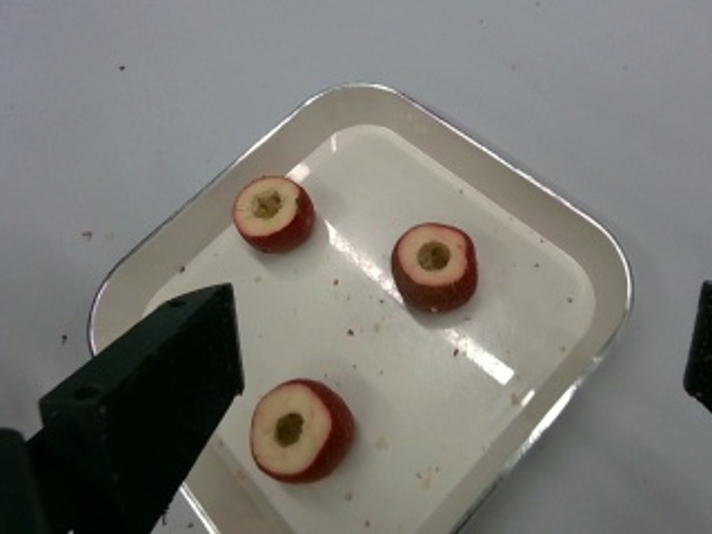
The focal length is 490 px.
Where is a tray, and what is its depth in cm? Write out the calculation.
Position in the image: (455, 383)
Endpoints: (195, 506), (495, 154)
Size in the image = √((495 - 195)² + (506 - 154)²) = 462 px
Actual size ≈ 15.1 cm
Distance from the camera = focal length × actual size / size in the image = 490 × 15.1 / 462 = 16.0 cm
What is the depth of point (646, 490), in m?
0.143
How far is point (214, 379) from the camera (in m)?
0.081
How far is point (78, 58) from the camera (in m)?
0.265
